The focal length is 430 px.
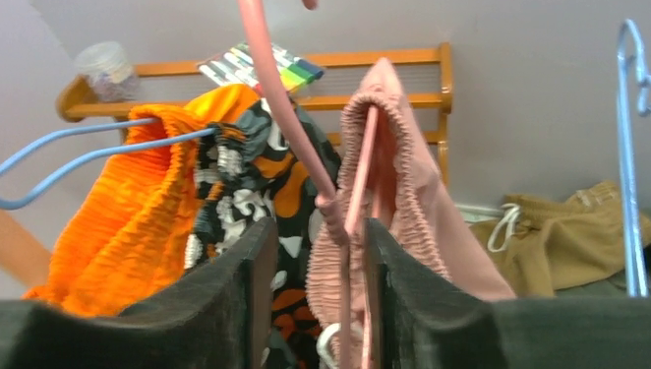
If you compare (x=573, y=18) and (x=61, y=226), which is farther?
(x=61, y=226)

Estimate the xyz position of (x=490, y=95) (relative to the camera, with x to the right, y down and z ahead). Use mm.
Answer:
(214, -115, 543)

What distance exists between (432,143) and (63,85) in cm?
62.0

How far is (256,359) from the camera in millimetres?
111

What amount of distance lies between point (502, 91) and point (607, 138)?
0.15 metres

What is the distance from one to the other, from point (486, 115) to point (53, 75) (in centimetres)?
69.0

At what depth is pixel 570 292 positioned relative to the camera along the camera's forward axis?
47.2cm

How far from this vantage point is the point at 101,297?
0.26 meters

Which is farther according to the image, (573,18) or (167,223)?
(573,18)

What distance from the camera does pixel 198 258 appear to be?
0.858 feet

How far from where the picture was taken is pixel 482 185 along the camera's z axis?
663 mm

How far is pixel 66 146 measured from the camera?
0.74 m

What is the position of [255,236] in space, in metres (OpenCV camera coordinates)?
(-0.020, 0.015, 0.123)

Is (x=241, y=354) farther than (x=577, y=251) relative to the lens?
No

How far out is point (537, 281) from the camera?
0.44 metres

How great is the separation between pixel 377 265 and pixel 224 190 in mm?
201

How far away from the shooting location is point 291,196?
343 millimetres
